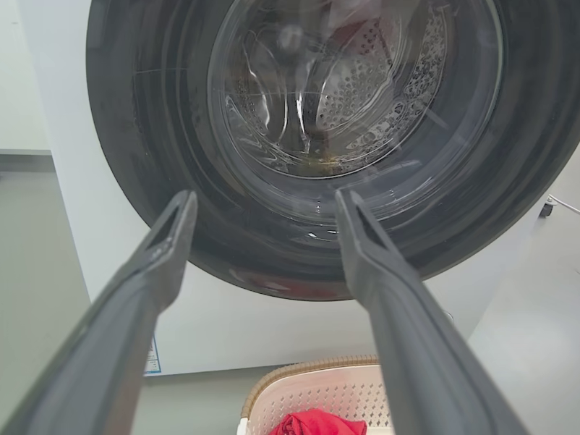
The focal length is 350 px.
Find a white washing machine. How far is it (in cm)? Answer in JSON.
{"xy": [289, 57], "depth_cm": 36.1}
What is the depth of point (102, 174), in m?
0.369
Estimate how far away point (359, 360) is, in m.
0.470
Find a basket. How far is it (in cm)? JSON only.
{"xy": [335, 385], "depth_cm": 47.5}
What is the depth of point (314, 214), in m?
0.428
